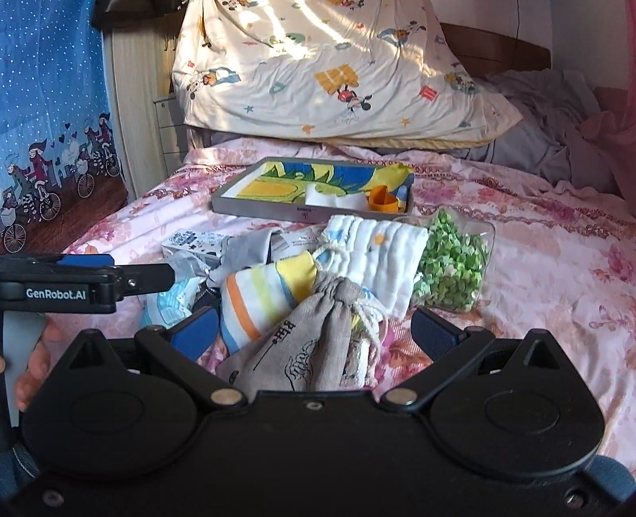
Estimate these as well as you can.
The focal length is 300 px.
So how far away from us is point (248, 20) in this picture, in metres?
0.896 metres
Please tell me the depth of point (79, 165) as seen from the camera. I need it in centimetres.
78.9 centimetres
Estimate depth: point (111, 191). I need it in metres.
1.010 metres
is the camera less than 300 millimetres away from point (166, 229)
no
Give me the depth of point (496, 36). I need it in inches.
41.1 inches
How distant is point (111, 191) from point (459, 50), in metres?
1.780 metres
